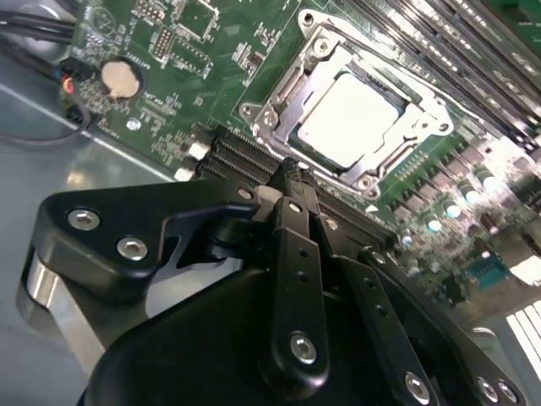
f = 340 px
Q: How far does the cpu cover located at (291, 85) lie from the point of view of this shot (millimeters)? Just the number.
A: 172
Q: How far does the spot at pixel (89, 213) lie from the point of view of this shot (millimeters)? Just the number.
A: 73
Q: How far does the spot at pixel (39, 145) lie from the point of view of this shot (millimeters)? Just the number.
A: 169
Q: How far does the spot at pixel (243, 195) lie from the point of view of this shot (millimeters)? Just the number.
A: 110
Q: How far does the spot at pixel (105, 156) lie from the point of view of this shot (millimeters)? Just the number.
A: 196
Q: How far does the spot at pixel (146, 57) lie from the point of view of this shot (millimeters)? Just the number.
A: 176
